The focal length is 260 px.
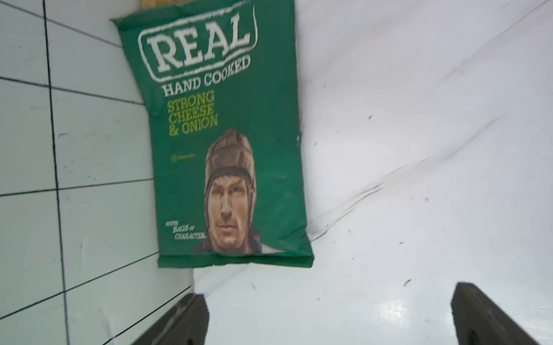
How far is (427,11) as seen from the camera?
0.187 metres

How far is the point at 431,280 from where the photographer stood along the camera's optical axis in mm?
204

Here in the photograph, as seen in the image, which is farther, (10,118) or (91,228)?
(91,228)

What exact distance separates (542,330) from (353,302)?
0.141 metres

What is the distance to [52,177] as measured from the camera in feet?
0.872

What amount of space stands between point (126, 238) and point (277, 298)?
0.177 meters

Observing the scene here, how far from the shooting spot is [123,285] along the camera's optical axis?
31.2 cm

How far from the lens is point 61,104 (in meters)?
0.270

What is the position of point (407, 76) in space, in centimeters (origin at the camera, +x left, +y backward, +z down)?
(-10.9, -19.8, -7.5)

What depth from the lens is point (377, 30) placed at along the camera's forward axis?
20.5cm

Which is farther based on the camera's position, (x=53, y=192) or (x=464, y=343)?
(x=53, y=192)

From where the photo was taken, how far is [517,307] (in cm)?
17.8

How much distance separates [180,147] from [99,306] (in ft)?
0.549

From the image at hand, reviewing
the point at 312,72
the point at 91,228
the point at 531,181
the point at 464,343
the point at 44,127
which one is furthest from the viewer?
the point at 91,228

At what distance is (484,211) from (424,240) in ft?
0.165

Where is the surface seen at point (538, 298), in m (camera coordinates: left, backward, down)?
(-0.195, -0.172, 0.088)

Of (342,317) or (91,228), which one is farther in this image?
(91,228)

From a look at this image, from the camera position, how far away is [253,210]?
237mm

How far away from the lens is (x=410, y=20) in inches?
7.61

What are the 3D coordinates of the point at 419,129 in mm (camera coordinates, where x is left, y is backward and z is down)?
(-118, -198, -33)

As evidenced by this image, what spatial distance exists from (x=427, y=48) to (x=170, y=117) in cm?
26.9

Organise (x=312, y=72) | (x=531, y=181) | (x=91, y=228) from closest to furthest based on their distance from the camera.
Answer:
1. (x=531, y=181)
2. (x=312, y=72)
3. (x=91, y=228)
